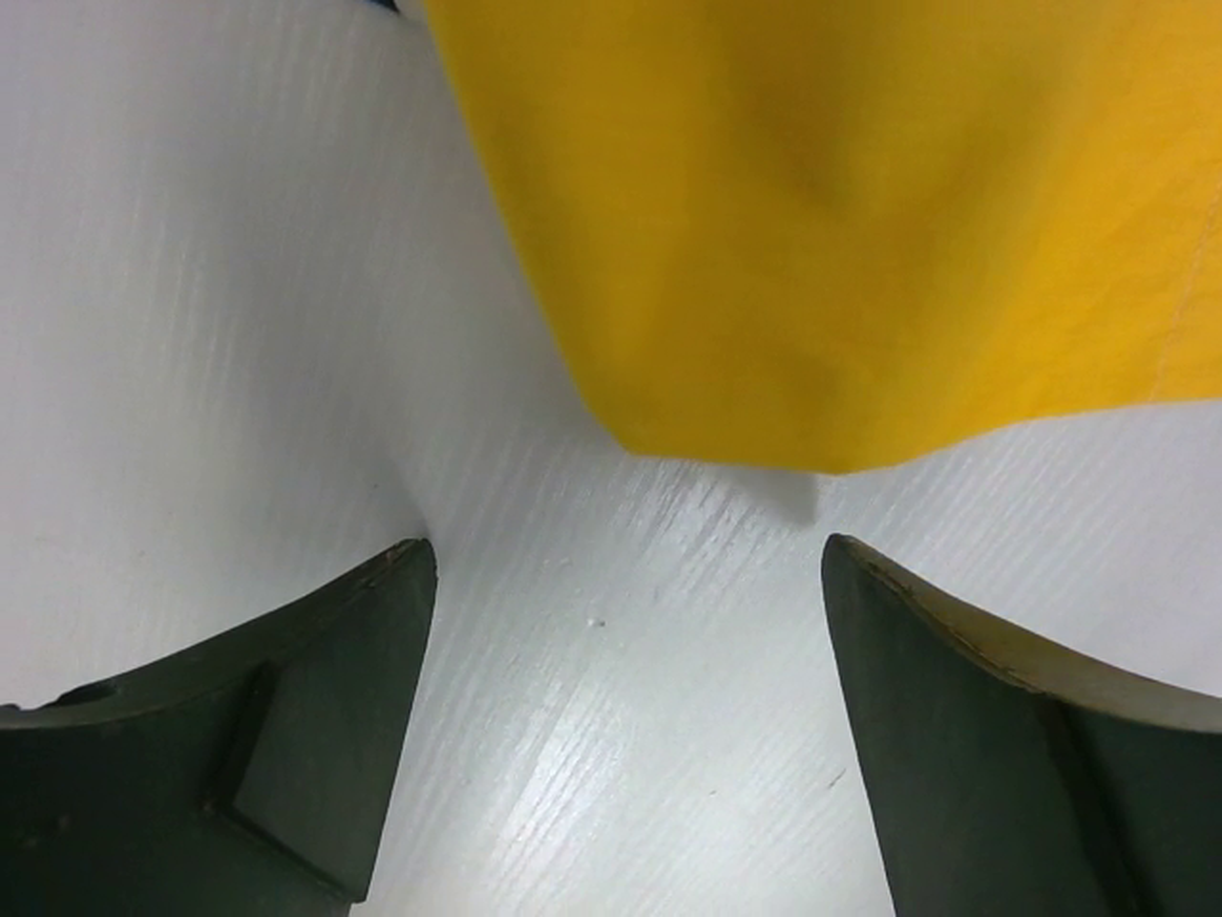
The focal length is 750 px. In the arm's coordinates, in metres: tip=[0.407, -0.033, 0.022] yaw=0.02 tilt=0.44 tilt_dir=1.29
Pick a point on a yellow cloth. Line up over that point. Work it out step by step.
Yellow cloth: at (825, 234)
Going straight down, the gripper lands at: (624, 551)
Offset right in the picture ≈ 0.031 m
Offset up in the picture ≈ 0.062 m
Picture right, in the arm's axes = (cos(yaw), sin(yaw)) = (cos(0.02), sin(0.02)) = (1.000, 0.020)
Picture up, in the arm's axes = (-sin(yaw), cos(yaw)) = (-0.020, 1.000)
Move = offset right × picture right + offset up × picture up = 0.031 × (1.000, 0.020) + 0.062 × (-0.020, 1.000) = (0.030, 0.063) m
New position = tip + move = (0.407, -0.033) + (0.030, 0.063) = (0.437, 0.030) m
Length of the move = √(0.030² + 0.063²) = 0.070 m
Lined up to begin with (within 0.02 m)? 0.070 ≥ 0.02, so no
